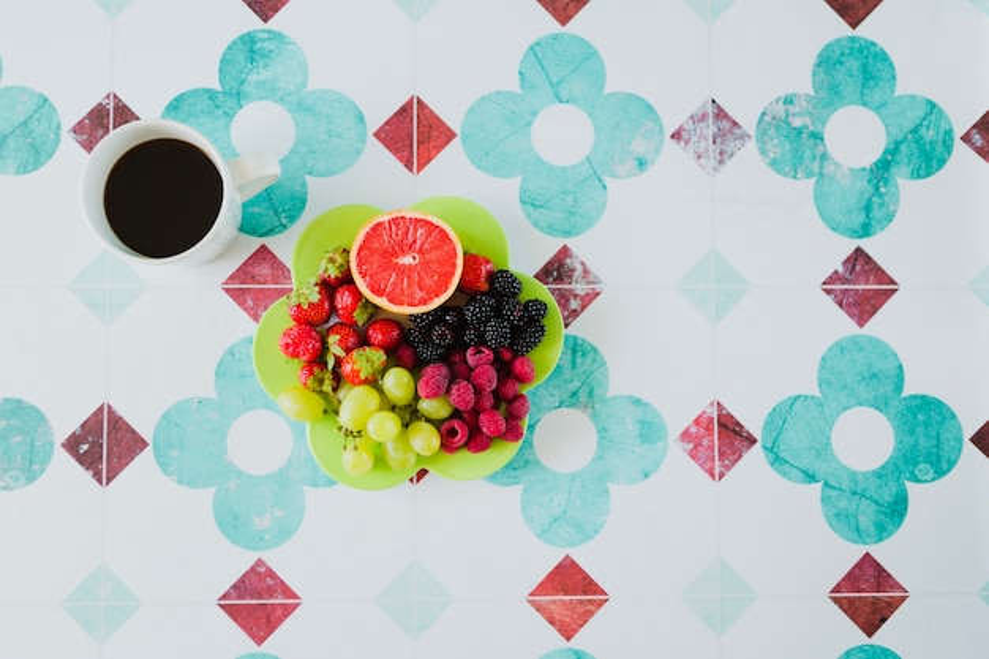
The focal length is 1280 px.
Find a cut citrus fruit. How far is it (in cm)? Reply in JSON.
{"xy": [406, 261], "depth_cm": 88.7}
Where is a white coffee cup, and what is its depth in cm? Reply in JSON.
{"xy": [168, 192], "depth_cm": 89.9}
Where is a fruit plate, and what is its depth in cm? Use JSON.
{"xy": [329, 427], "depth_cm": 93.3}
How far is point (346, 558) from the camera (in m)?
0.959
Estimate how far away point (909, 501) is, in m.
0.985
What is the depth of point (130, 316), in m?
0.961
